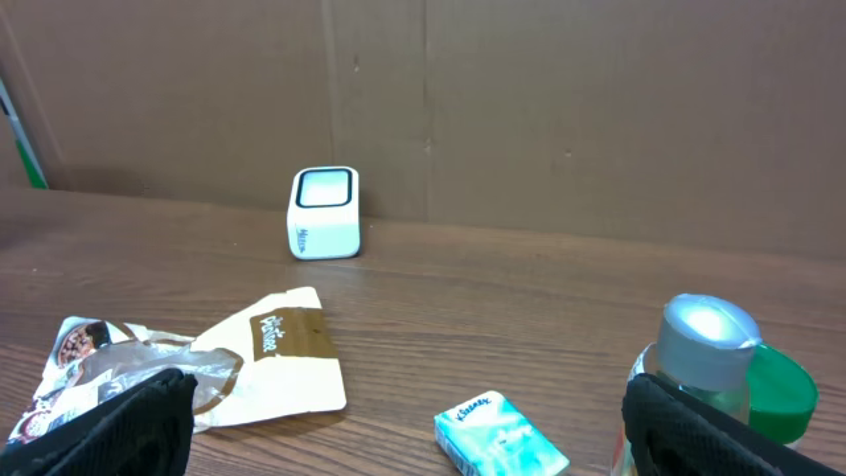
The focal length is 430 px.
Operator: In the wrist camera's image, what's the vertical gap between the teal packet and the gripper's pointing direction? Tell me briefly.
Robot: You need 15.6 centimetres down.
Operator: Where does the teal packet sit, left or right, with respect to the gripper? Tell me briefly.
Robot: I'd say right.
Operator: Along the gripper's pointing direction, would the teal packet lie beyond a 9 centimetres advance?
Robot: yes
